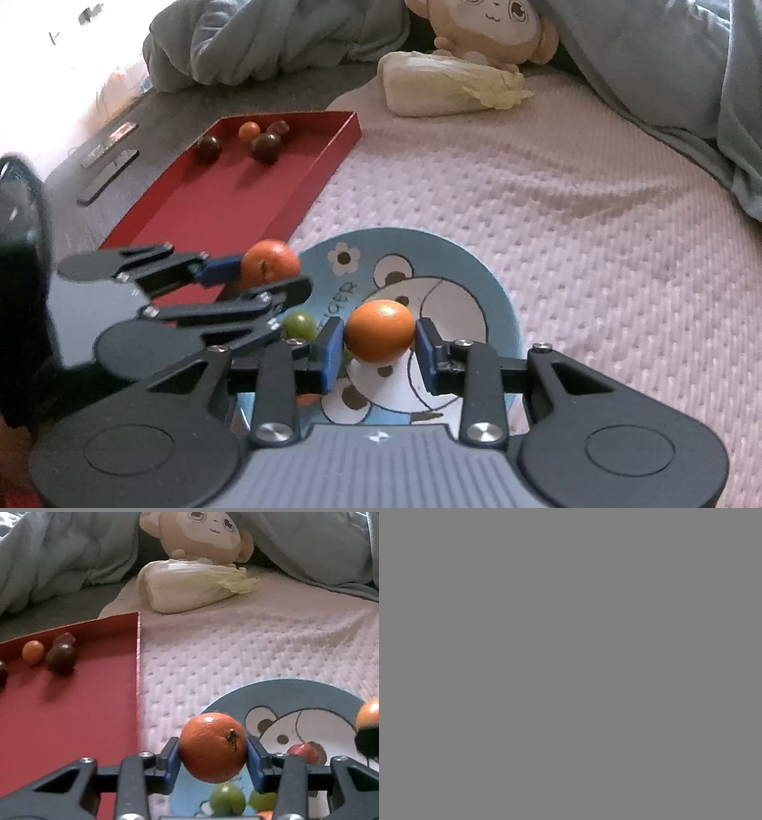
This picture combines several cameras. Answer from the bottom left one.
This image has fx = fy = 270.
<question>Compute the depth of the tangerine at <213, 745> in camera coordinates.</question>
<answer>13.0 cm</answer>
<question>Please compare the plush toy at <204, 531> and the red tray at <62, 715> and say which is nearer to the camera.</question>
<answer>the red tray</answer>
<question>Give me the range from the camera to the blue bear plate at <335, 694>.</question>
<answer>23.1 cm</answer>
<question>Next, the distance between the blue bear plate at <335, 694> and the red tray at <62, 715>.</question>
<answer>27.8 cm</answer>
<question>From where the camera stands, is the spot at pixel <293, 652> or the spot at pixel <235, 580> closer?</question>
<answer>the spot at pixel <293, 652></answer>
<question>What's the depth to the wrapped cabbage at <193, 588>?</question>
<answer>40.3 cm</answer>
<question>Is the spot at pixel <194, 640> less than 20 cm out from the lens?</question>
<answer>no</answer>
